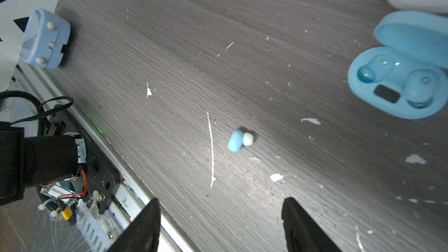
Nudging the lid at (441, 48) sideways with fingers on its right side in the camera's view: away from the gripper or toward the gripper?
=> toward the gripper
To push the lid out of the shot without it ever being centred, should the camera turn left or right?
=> left
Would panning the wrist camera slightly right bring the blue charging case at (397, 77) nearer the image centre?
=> yes
